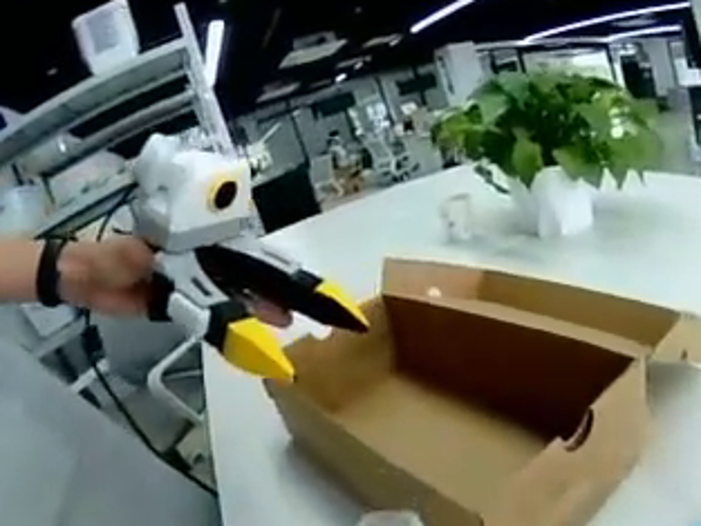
In this photo, of the surface at (79, 92) and the surface at (131, 455), the one closer to the camera is the surface at (131, 455).
In this photo, of the surface at (296, 117) and the surface at (594, 419), the one closer to the camera is the surface at (594, 419).
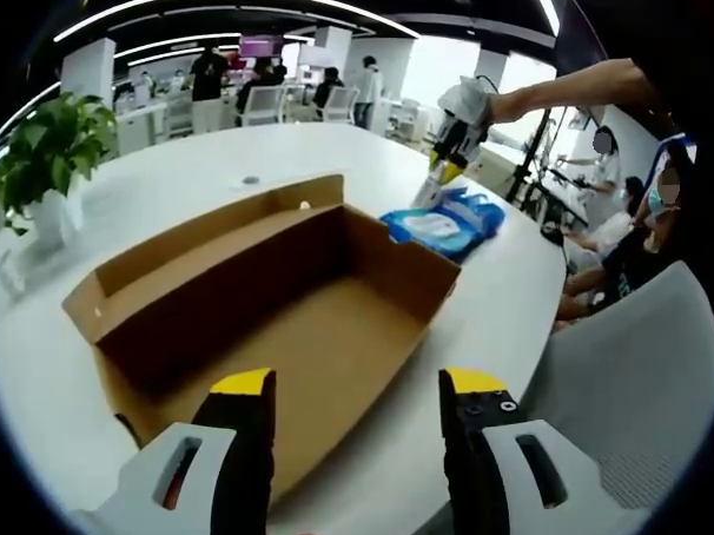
In this photo, of the surface at (323, 68) and the surface at (263, 299), the one closer to the camera is the surface at (263, 299).
In this photo, of the surface at (448, 170) and the brown cardboard shoe box near (269, 324), the one closer to the camera is the brown cardboard shoe box near (269, 324).
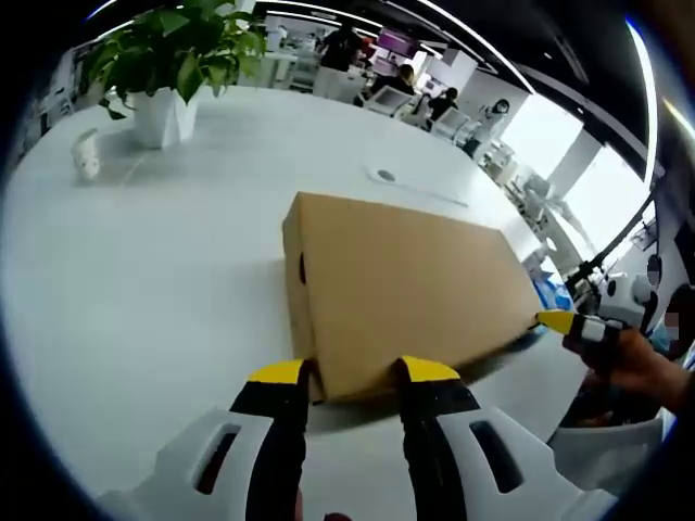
In this photo, of the surface at (525, 208) and the surface at (214, 383), the one closer to the camera is the surface at (214, 383).
In this photo, of the surface at (276, 81) and the closed shoe box near (402, 288), the one closer to the camera is the closed shoe box near (402, 288).
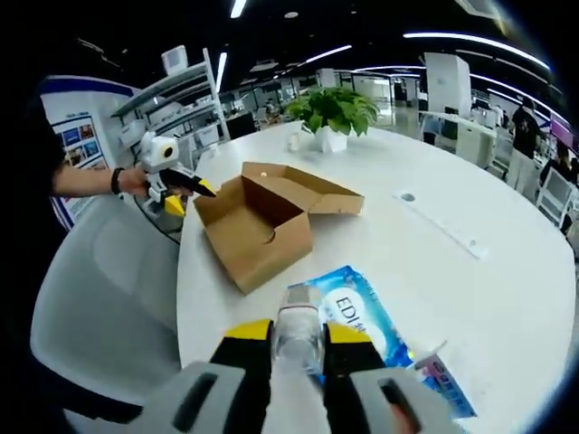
In this photo, of the surface at (175, 130) and the blue soft pack near (362, 316), the one closer to the camera is the blue soft pack near (362, 316).
In this photo, of the surface at (147, 318) and the surface at (261, 224), the one closer to the camera is the surface at (147, 318).
